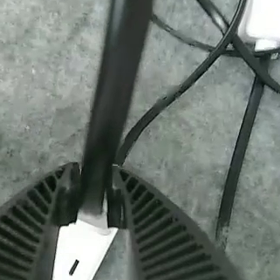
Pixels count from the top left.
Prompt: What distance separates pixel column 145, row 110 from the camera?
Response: about 8.1 inches

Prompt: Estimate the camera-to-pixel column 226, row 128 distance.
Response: about 8.1 inches

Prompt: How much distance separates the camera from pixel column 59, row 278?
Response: about 6.6 inches

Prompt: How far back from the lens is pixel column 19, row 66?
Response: about 8.1 inches

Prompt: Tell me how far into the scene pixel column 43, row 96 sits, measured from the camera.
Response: about 8.0 inches

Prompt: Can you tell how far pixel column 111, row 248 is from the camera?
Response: about 7.5 inches

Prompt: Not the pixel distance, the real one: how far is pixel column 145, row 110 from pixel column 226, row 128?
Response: about 1.7 inches

